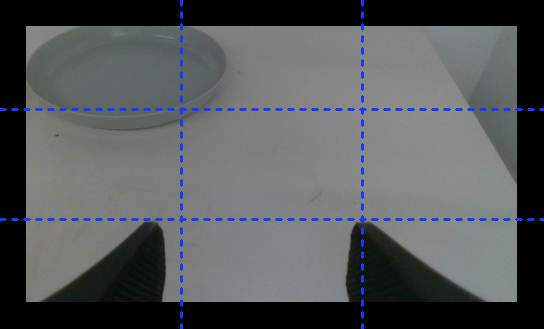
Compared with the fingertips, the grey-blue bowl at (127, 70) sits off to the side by 0.12 meters left.
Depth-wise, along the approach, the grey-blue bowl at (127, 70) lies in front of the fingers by 0.31 meters.
